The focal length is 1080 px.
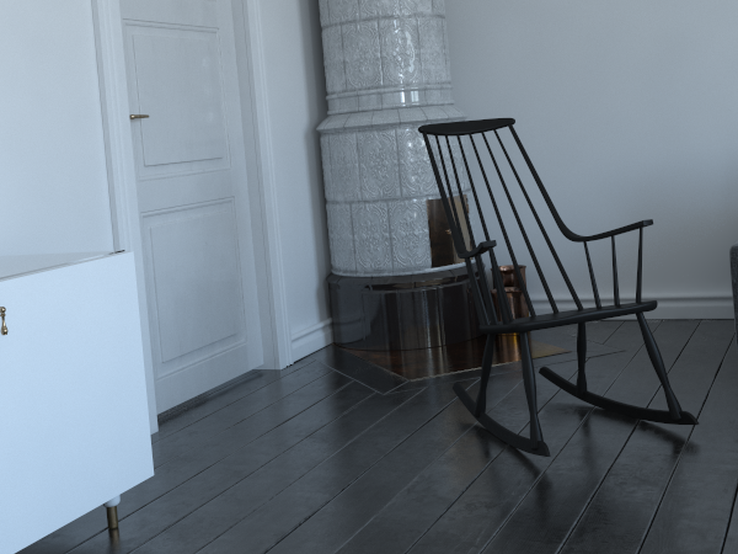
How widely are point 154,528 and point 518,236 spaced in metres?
2.88

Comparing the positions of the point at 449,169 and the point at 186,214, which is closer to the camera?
the point at 186,214

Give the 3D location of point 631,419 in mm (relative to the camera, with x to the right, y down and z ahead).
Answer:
(844, 451, 3577)

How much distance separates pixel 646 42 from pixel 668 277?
1101mm

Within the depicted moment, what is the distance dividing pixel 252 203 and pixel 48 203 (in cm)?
137

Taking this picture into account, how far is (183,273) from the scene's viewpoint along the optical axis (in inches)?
167

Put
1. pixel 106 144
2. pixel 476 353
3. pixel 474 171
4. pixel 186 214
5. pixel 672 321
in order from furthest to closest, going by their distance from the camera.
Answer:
1. pixel 474 171
2. pixel 672 321
3. pixel 476 353
4. pixel 186 214
5. pixel 106 144

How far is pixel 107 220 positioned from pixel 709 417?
208 centimetres

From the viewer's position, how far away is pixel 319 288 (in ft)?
17.1

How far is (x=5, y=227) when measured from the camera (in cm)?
327

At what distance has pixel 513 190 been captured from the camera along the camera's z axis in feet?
17.5

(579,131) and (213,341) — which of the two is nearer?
(213,341)

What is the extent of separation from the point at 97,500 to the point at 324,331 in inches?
97.3

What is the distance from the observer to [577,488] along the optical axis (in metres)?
2.98

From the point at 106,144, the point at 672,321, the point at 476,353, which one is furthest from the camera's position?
the point at 672,321

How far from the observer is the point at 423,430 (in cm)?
366

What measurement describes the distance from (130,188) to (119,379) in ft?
3.62

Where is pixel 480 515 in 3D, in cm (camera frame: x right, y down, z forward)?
(28, 60, 285)

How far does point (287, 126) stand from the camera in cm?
494

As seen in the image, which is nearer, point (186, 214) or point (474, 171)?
point (186, 214)

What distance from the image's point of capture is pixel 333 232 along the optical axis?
5118 mm

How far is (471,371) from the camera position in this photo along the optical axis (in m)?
4.44

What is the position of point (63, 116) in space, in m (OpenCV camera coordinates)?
(-1.01, -0.53, 3.51)
